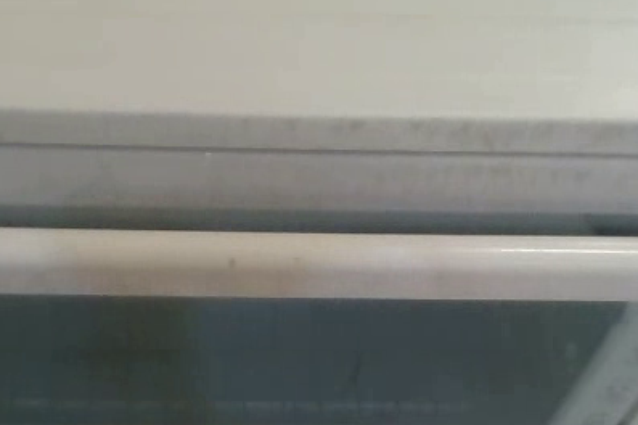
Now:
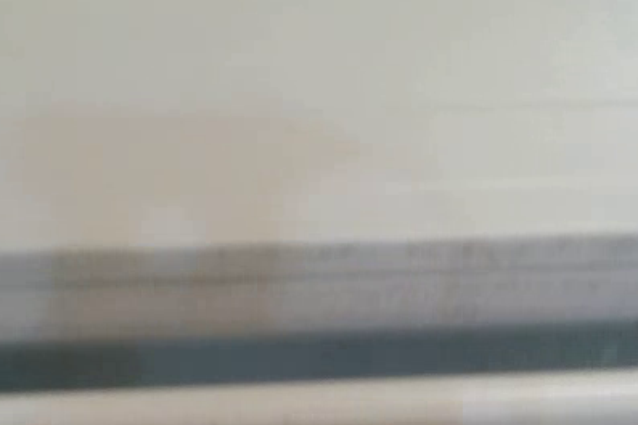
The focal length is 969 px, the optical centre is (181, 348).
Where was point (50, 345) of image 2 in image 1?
[92, 211]
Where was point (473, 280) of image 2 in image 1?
[470, 163]
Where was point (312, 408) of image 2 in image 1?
[321, 252]
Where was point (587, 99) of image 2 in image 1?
[578, 15]
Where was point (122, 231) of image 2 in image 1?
[162, 97]
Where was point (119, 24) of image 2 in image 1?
out of view
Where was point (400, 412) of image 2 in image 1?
[399, 262]
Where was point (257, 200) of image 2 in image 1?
[282, 80]
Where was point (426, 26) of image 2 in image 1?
out of view
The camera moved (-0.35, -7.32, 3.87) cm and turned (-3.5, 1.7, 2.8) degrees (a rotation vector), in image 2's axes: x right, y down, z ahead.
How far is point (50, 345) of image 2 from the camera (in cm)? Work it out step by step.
In image 1: (92, 211)
Lens distortion: small
Without the rotation = (92, 211) rotated by (3.5, -1.7, -2.8) degrees = (54, 155)
Disparity in y = 155 - 345 = -190 px
Pixels from centre = 155 - 348 = -193 px
Depth = (focal length · move down - pixels from centre · move ahead) / disparity = (969 · (-7.32) - (-193) · 3.87) / (-190) = (-7093.08 - (-746.91)) / (-190) = -6346.17 / (-190) = 33.4 cm
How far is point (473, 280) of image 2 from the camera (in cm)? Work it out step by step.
In image 1: (470, 163)
Lens distortion: small
Without the rotation = (470, 163) rotated by (3.5, -1.7, -2.8) degrees = (432, 89)
Disparity in y = 89 - 280 = -191 px
Pixels from centre = 89 - 348 = -259 px
Depth = (focal length · move down - pixels from centre · move ahead) / disparity = (969 · (-7.32) - (-259) · 3.87) / (-191) = (-7093.08 - (-1002.33)) / (-191) = -6090.75 / (-191) = 31.9 cm
